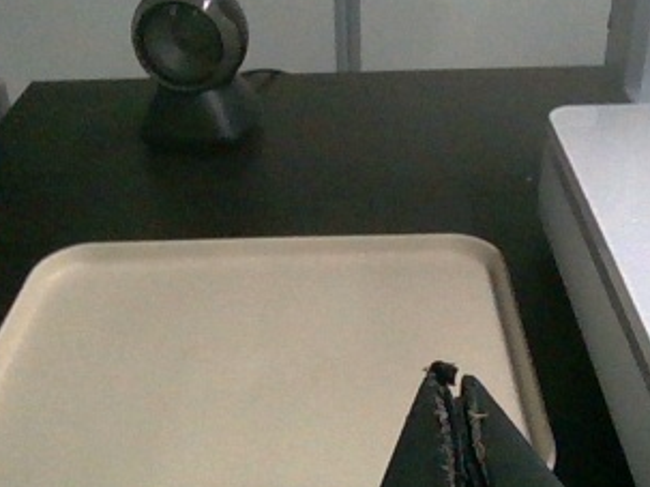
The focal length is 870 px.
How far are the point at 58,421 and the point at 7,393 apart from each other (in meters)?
0.040

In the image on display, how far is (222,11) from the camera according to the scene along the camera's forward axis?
2.216 feet

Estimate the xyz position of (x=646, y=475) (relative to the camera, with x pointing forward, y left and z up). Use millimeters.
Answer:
(358, -136, -98)

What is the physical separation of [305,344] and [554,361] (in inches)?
5.53

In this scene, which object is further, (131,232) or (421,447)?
(131,232)

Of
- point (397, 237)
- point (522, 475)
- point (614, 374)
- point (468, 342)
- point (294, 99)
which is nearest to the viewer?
point (522, 475)

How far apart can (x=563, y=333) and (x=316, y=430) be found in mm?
155

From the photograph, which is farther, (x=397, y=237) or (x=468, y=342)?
(x=397, y=237)

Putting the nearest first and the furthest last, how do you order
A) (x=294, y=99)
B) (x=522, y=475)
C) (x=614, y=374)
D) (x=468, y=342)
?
(x=522, y=475) < (x=614, y=374) < (x=468, y=342) < (x=294, y=99)

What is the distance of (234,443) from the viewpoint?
0.440 meters

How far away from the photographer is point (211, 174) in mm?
679

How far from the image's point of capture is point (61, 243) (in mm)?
610

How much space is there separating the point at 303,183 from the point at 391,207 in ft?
0.252

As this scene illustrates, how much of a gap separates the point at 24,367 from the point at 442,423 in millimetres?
443

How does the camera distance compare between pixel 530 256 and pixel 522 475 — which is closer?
pixel 522 475

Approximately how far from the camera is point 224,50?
27.03 inches

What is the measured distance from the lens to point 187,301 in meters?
0.544

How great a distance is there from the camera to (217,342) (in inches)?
20.04

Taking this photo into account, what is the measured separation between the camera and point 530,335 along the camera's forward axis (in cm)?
49.2

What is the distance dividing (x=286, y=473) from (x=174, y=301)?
163mm

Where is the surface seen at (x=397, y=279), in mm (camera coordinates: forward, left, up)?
(546, -47, -23)

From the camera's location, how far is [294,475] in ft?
1.372

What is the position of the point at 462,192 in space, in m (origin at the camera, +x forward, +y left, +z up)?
(0.633, -0.102, 0.038)
